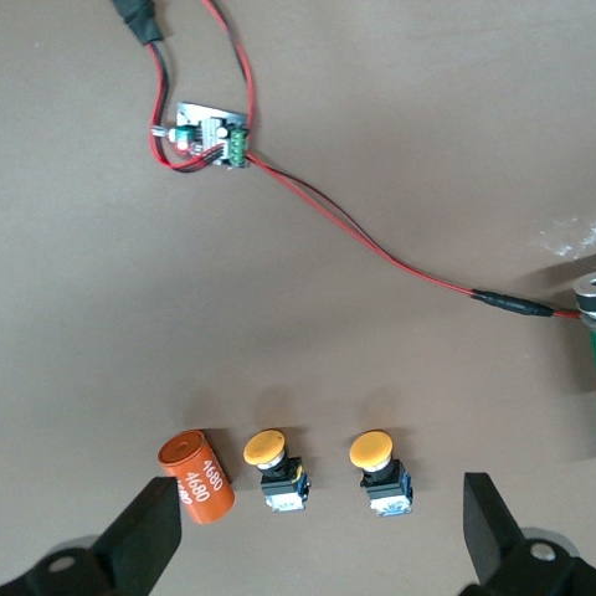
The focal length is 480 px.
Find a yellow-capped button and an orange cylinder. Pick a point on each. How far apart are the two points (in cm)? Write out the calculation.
Yellow-capped button: pixel (371, 450), depth ≈ 41.5 cm
Orange cylinder: pixel (186, 458), depth ≈ 43.3 cm
Gap in the image plane ≈ 16.7 cm
Depth gap = 43.3 − 41.5 = 1.8 cm
Straight-line distance = √(gap in the image plane² + depth gap²) = √(16.7² + 1.8²) = 16.8 cm
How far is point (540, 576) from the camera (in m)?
0.096
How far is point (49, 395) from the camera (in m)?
0.471
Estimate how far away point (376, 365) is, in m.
0.402
